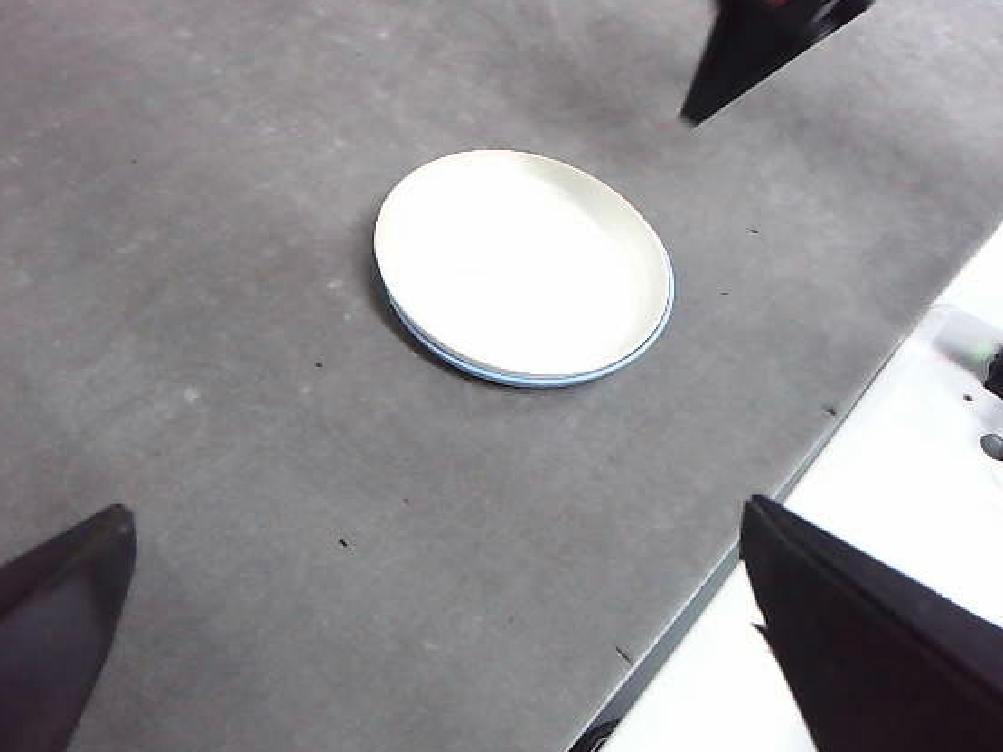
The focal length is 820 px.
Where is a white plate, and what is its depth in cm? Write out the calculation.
Position in the image: (524, 261)
Edges: (376, 269), (671, 269)
Size in pixels = 671 − 376 = 295 px
Real size ≈ 19.9 cm
Distance from the camera = focal length × real size / size in pixels = 820 × 19.9 / 295 = 55.3 cm
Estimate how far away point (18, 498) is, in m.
0.456
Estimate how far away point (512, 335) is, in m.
0.535
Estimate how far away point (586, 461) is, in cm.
49.5
